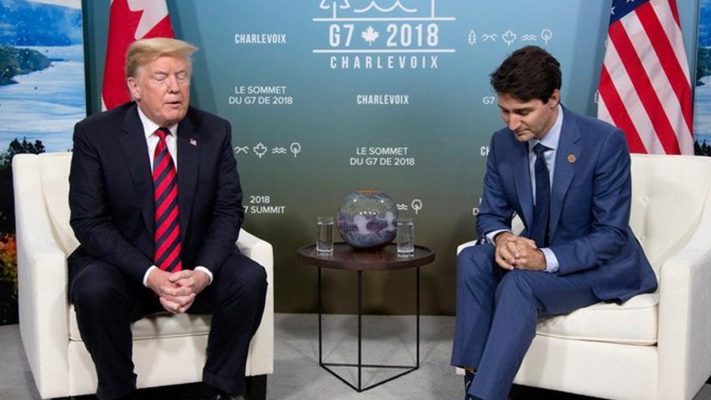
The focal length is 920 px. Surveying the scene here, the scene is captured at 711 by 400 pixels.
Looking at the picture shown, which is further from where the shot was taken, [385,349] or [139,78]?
[385,349]

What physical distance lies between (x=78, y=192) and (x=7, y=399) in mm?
916

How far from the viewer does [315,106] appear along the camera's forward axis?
15.2 feet

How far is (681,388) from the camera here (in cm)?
300

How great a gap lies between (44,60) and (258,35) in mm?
1080

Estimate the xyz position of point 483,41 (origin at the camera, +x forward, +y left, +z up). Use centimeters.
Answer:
(454, -63, 78)

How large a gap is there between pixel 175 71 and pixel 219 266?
690 millimetres

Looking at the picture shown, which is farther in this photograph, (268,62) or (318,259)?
(268,62)

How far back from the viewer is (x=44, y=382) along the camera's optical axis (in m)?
3.10

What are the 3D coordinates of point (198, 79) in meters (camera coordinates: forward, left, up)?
(4.64, 0.79, 0.61)

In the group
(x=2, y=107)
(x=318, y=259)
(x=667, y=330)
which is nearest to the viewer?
(x=667, y=330)

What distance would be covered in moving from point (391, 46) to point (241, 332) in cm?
195

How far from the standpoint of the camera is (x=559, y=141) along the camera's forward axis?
10.3 ft

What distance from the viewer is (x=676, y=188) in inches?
141

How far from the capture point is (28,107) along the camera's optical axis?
4.60 metres

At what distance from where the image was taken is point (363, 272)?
474cm

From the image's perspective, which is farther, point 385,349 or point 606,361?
point 385,349

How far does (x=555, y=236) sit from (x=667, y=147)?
4.35 feet

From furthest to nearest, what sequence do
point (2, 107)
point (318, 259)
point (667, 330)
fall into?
point (2, 107) → point (318, 259) → point (667, 330)

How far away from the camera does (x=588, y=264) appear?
308 cm

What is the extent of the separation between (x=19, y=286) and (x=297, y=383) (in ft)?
3.86

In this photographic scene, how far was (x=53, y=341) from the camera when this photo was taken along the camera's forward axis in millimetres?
3095

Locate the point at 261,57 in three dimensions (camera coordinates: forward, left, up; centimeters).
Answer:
(462, 47, 71)
